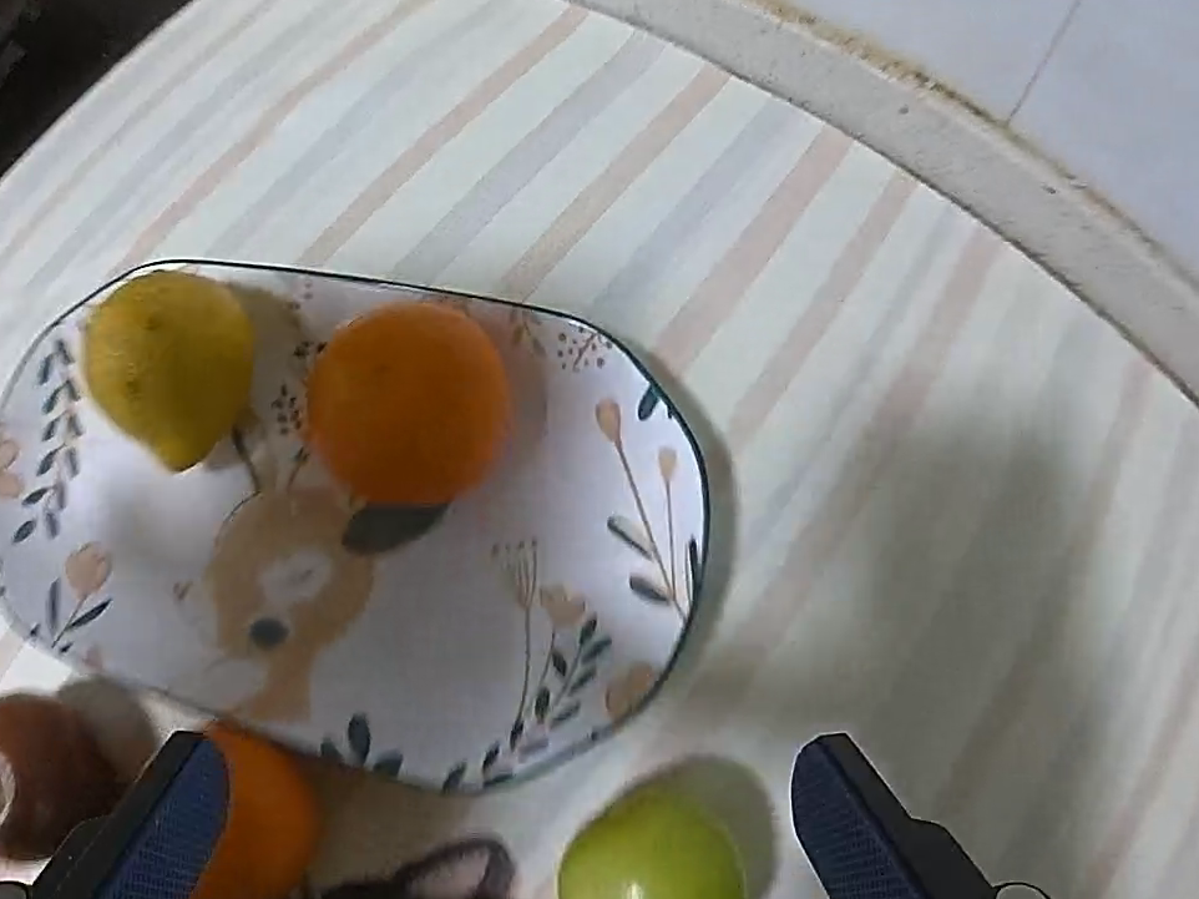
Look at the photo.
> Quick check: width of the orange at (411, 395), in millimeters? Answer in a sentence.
The breadth of the orange at (411, 395) is about 61 millimeters.
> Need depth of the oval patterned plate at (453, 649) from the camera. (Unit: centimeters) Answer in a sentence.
The z-distance from the camera to the oval patterned plate at (453, 649) is 24.6 centimeters.
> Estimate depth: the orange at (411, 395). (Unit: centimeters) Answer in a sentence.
The distance between the lens and the orange at (411, 395) is 21.6 centimeters.
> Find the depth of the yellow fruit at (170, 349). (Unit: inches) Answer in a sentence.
In this image, the depth of the yellow fruit at (170, 349) is roughly 8.7 inches.
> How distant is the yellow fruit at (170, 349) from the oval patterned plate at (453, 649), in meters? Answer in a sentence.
The estimated distance from the yellow fruit at (170, 349) to the oval patterned plate at (453, 649) is 0.132 meters.
